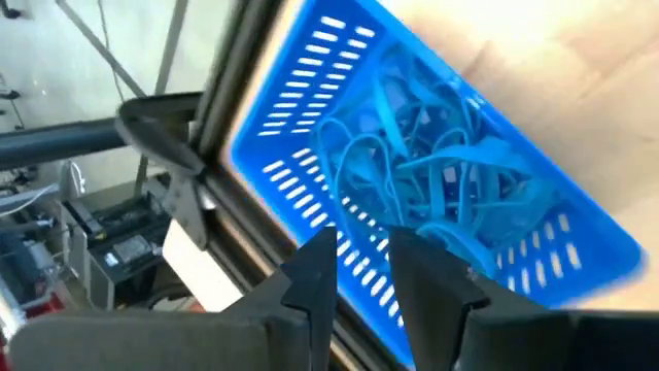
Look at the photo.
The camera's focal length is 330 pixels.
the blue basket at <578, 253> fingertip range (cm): 8.4
